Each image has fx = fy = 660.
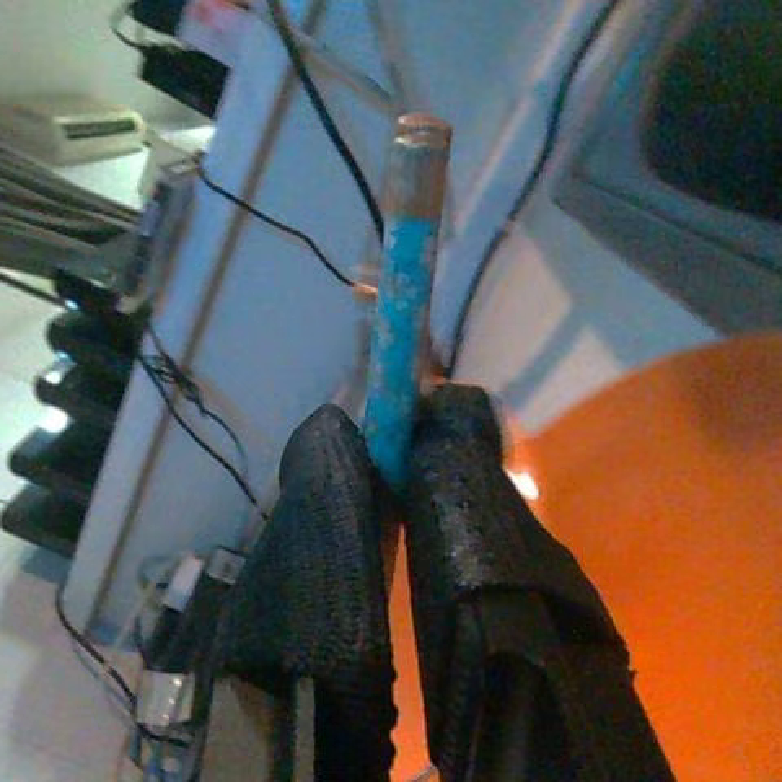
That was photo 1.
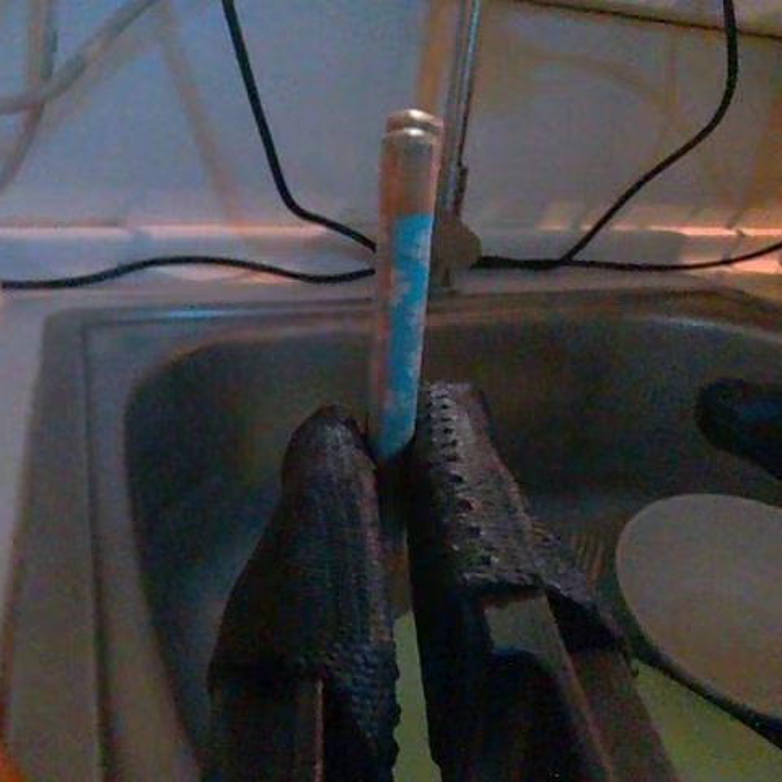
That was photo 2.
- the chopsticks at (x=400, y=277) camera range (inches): 3.2
